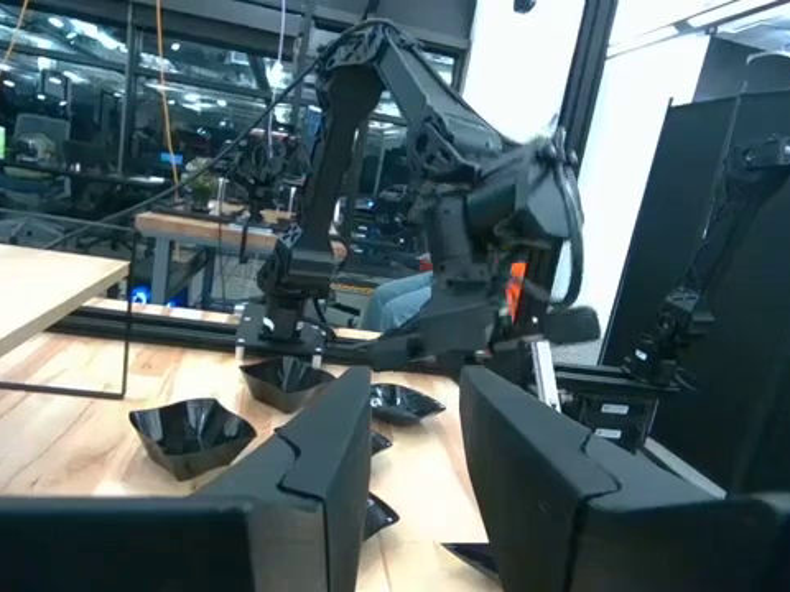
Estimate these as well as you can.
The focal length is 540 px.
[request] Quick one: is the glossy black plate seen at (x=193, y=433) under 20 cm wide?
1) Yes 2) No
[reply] 1)
